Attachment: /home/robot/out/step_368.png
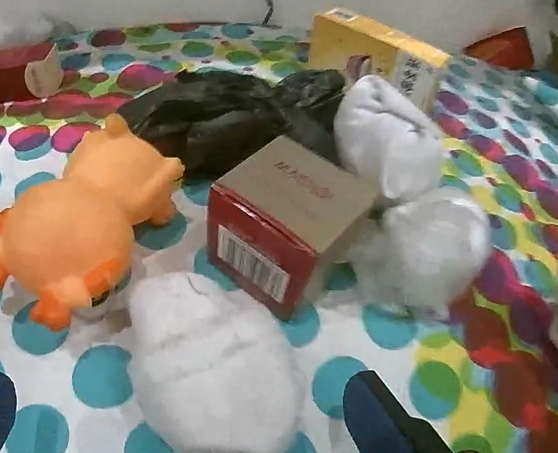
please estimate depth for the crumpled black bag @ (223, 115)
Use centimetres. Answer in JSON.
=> {"estimate_cm": 17.9}
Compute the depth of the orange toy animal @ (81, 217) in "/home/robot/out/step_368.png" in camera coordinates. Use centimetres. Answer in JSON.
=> {"estimate_cm": 12.6}
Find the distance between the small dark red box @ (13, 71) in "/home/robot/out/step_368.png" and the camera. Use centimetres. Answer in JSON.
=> {"estimate_cm": 21.2}
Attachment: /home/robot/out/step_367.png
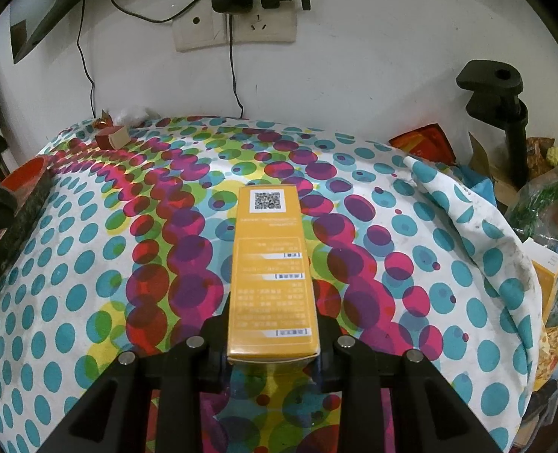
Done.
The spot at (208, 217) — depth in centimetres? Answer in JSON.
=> {"estimate_cm": 17.4}
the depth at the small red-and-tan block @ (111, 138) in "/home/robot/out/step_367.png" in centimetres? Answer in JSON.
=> {"estimate_cm": 25.3}
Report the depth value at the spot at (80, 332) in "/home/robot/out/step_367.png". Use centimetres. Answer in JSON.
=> {"estimate_cm": 10.2}
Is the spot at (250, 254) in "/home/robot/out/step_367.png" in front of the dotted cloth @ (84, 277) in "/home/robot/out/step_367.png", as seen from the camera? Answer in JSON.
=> {"estimate": true}
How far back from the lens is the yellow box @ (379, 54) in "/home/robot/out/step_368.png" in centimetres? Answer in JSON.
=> {"estimate_cm": 23.6}
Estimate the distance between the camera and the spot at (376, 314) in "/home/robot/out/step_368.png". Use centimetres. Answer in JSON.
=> {"estimate_cm": 16.7}
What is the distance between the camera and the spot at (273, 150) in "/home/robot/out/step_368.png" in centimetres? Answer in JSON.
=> {"estimate_cm": 15.4}
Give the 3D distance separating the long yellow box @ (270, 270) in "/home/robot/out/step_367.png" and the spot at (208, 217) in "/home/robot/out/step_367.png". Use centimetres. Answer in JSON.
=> {"estimate_cm": 10.5}
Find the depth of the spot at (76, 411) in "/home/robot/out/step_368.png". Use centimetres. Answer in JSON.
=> {"estimate_cm": 12.0}
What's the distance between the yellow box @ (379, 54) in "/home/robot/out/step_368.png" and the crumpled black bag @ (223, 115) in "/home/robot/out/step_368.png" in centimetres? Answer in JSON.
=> {"estimate_cm": 11.9}
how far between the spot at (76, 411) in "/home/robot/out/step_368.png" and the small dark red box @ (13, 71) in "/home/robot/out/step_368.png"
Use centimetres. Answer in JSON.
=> {"estimate_cm": 21.2}
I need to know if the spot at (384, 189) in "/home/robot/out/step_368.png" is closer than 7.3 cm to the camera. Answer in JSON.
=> {"estimate": false}
